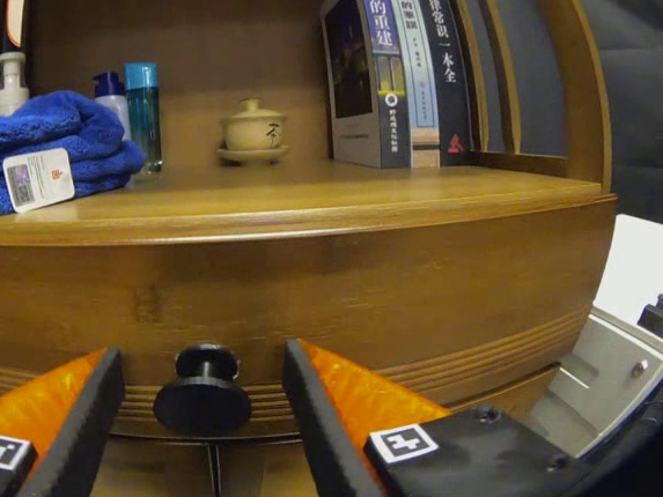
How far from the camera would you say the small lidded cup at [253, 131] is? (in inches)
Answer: Somewhere near 16in.
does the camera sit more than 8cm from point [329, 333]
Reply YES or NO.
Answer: YES
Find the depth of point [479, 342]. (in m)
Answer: Maybe 0.23m.
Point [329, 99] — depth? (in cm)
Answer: That's 50cm.
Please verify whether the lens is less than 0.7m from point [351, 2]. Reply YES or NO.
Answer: YES
